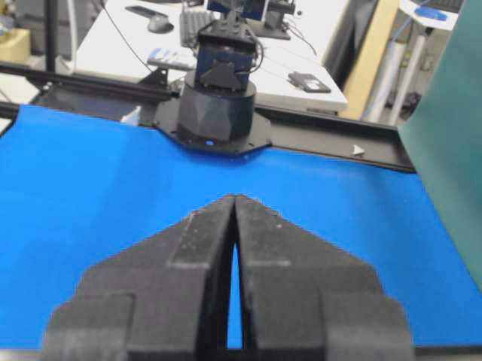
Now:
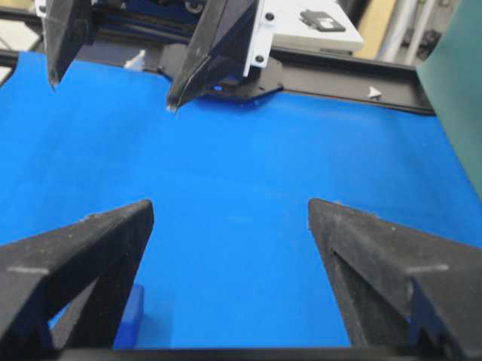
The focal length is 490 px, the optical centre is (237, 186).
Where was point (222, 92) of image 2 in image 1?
[213, 147]
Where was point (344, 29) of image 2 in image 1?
[329, 91]
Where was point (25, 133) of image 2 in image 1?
[24, 181]
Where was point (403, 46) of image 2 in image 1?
[386, 106]
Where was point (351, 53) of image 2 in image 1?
[336, 112]
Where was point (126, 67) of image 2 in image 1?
[122, 121]
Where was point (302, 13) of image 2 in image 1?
[290, 75]
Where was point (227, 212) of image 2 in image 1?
hidden
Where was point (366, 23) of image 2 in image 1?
[351, 84]
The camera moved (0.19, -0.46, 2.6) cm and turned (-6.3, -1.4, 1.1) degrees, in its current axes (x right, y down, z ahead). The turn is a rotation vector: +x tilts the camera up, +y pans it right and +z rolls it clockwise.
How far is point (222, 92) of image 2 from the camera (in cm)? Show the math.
Match in image 1: (213, 147)
Lens distortion: small
With the camera's turn undone = (213, 147) rotated by (6.3, 1.4, -1.1) degrees = (223, 93)
Disparity in x = 223 - 222 = 1 px, too small to triangulate
Depth by eye ≈ 72.2 cm
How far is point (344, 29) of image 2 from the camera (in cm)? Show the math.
Match in image 1: (329, 91)
Lens distortion: small
With the camera's turn undone = (329, 91) rotated by (6.3, 1.4, -1.1) degrees = (342, 31)
Disparity in x = 342 - 344 = -2 px, too small to triangulate
Depth by eye ≈ 115.5 cm
